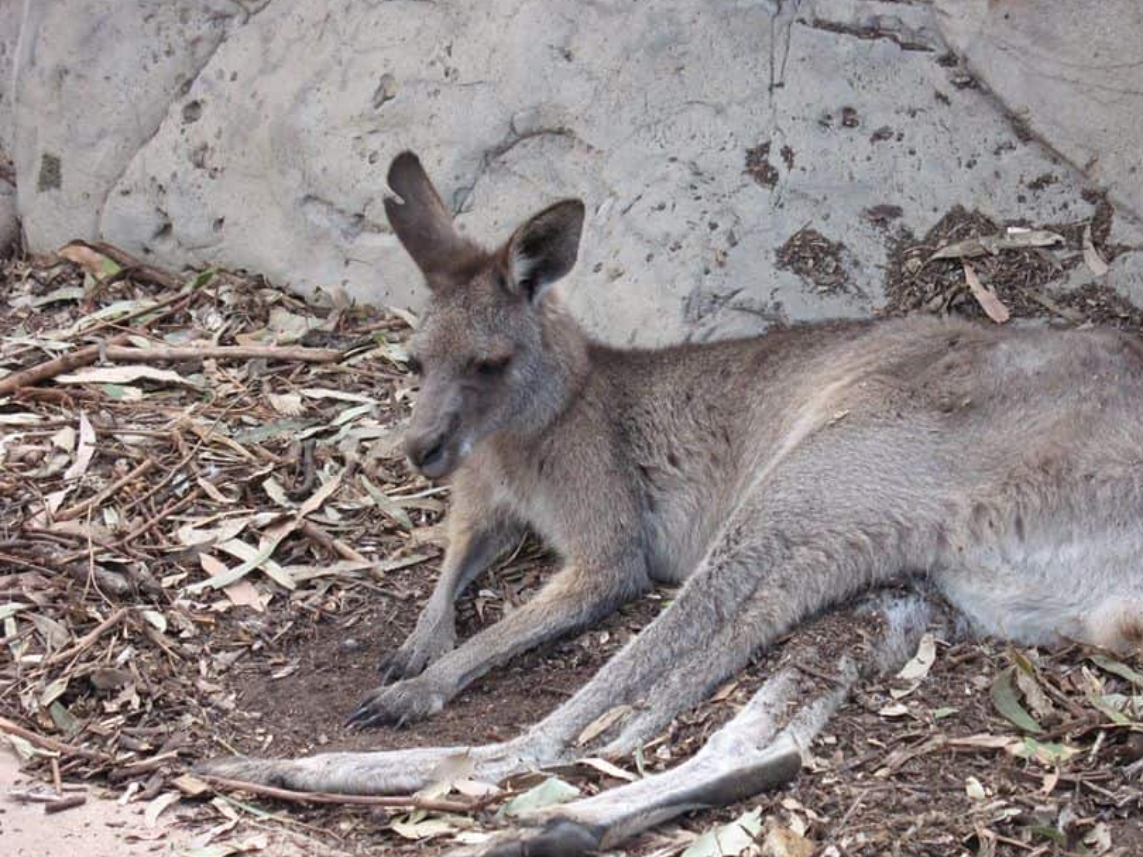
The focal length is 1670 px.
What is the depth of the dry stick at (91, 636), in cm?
439.1
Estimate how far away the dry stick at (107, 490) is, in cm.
502.3
